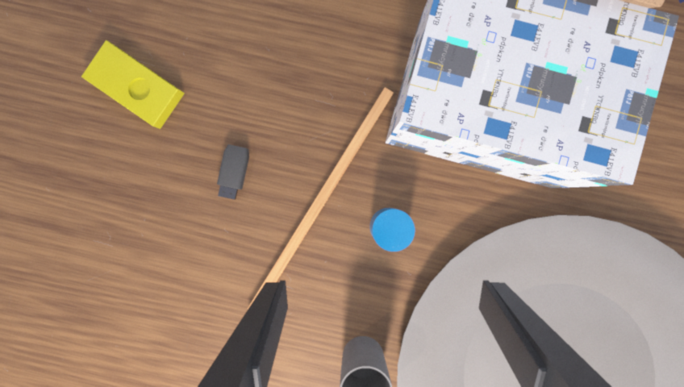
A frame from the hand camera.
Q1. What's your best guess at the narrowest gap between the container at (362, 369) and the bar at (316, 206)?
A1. 75 mm.

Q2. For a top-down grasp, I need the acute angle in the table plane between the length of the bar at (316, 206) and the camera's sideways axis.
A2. 58°.

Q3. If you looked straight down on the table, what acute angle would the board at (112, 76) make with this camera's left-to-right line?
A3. 34°.

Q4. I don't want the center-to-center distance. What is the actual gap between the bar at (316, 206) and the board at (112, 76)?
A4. 139 mm.

